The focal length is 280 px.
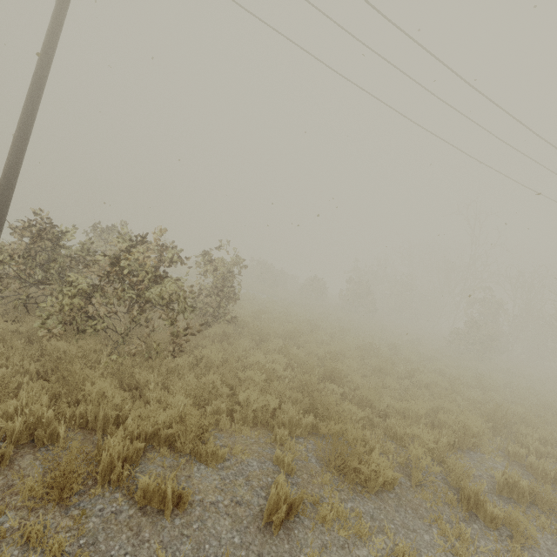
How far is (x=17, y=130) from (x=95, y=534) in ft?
25.9

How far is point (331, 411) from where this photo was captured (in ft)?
17.9

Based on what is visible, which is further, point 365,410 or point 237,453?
point 365,410

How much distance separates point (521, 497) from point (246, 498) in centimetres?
471

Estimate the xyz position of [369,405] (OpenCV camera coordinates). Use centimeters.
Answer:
(220, 306, 673)

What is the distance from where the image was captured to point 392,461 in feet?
15.2

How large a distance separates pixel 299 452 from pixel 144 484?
2.34 metres

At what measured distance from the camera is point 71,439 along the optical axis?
3.61 meters

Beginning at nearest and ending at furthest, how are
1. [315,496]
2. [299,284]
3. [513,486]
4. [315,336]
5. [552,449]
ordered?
[315,496]
[513,486]
[552,449]
[315,336]
[299,284]

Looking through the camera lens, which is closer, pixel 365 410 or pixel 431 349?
pixel 365 410

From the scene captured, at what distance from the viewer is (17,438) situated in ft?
10.8

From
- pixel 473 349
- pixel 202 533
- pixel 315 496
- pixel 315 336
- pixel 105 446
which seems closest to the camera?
pixel 202 533

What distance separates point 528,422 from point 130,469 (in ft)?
32.7

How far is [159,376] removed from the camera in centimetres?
542

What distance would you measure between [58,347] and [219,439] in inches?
133

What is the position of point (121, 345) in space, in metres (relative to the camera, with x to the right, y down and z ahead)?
(-3.53, 1.51, 6.25)

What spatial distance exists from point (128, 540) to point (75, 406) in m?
2.37

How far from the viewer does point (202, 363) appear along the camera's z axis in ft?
20.6

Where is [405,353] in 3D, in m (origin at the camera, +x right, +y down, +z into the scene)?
(5.77, 3.43, 12.68)

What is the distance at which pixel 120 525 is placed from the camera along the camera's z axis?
2.71 meters

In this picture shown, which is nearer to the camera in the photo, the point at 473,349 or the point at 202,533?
the point at 202,533

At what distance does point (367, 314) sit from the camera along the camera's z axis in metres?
25.6

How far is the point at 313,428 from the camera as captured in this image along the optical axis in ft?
17.4
